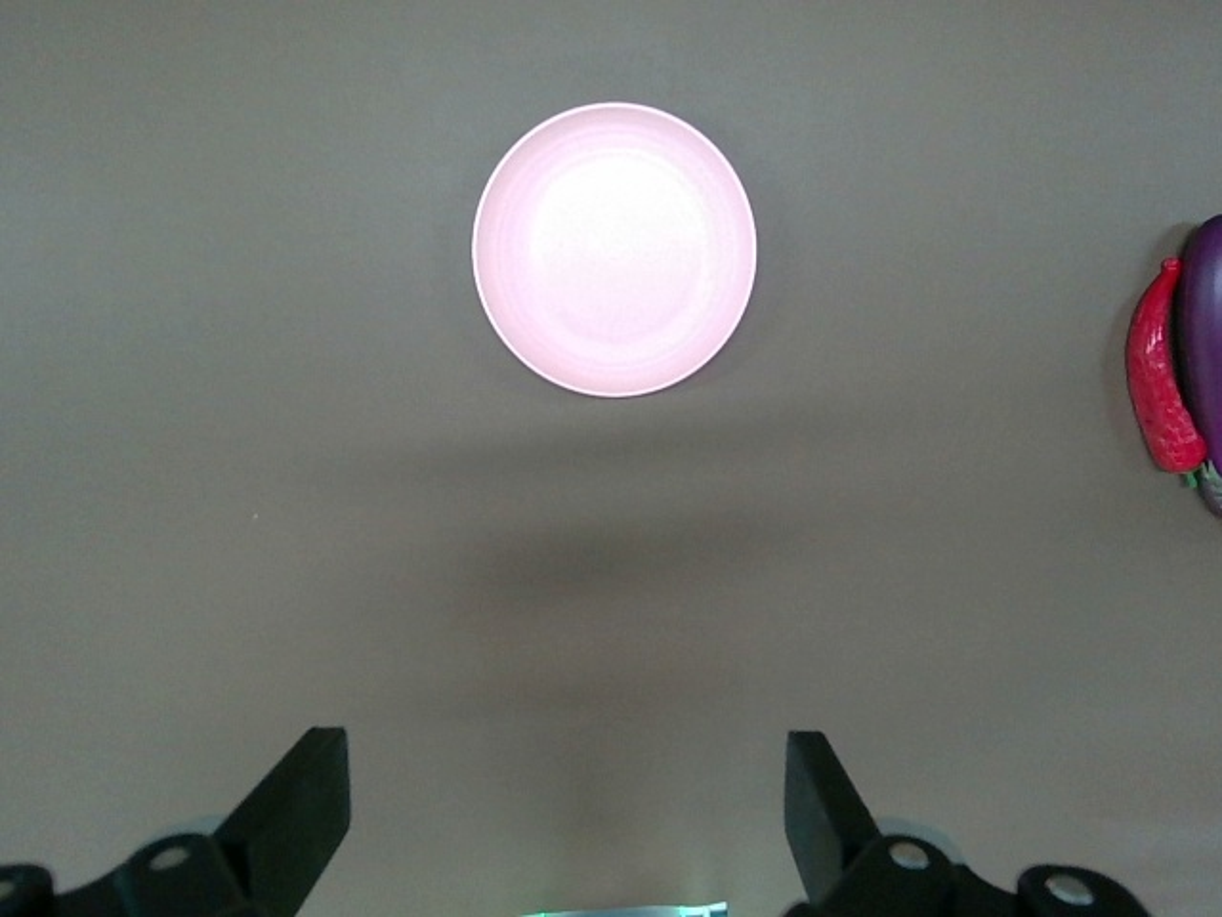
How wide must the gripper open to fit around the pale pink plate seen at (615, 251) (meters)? 0.198m.
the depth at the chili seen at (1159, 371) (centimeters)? 54.2cm.
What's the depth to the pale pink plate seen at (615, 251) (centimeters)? 52.7cm.
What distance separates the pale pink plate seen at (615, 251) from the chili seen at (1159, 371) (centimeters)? 41.1cm.
